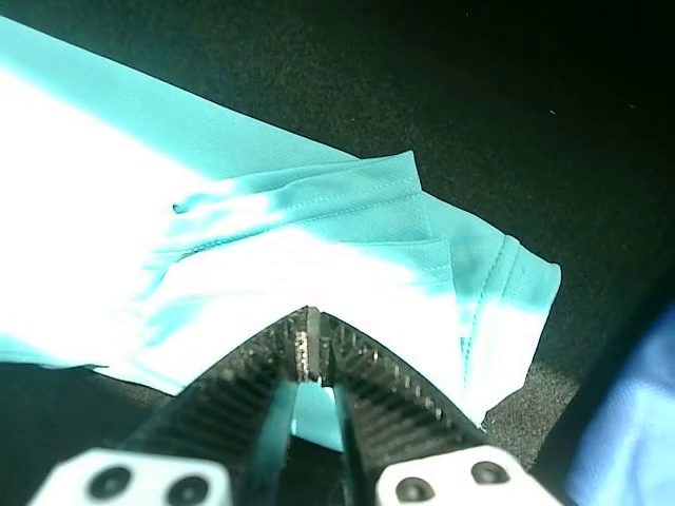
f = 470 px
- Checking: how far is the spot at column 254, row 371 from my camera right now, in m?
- 0.106 meters
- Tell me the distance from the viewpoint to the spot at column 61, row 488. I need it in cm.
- 7.0 centimeters
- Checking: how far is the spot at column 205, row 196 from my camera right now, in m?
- 0.182 meters
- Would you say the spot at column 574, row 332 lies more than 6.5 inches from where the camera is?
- yep
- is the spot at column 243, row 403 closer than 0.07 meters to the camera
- nope
